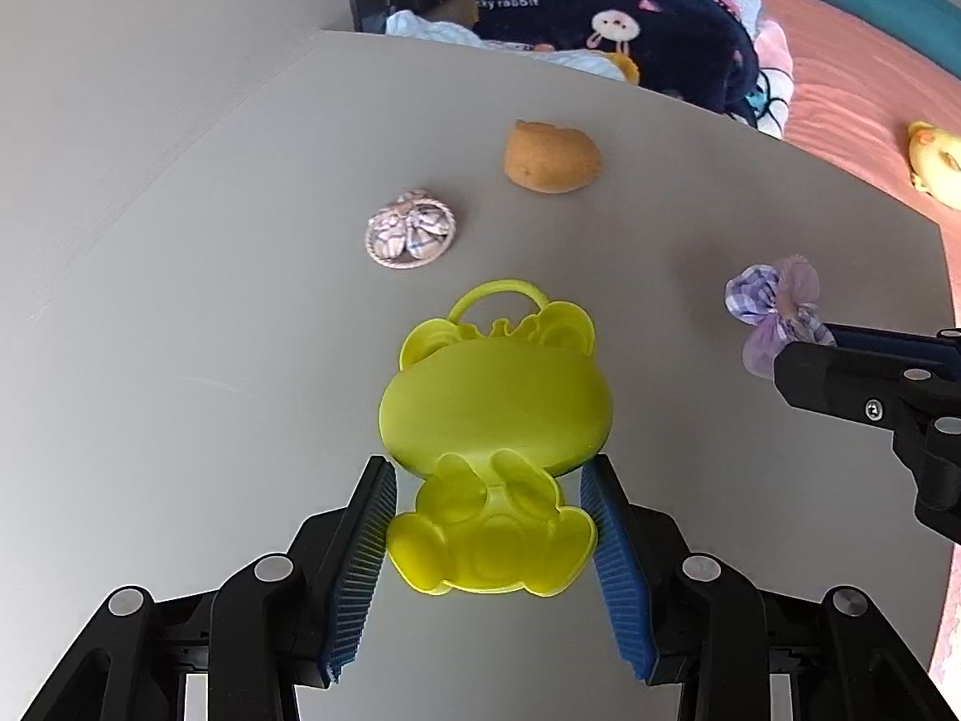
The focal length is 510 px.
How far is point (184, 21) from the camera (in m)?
0.233
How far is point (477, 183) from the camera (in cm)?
24.0
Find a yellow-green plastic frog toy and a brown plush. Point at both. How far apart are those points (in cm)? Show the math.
Yellow-green plastic frog toy: at (504, 410), depth ~ 10.6 cm
Brown plush: at (546, 156), depth ~ 21.5 cm
Offset across the image ~ 10.3 cm
Depth offset = 21.5 - 10.6 = 10.9 cm
Distance = sqrt(offset across the image**2 + depth offset**2) = sqrt(10.3**2 + 10.9**2) = 15.0 cm
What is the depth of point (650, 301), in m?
0.206
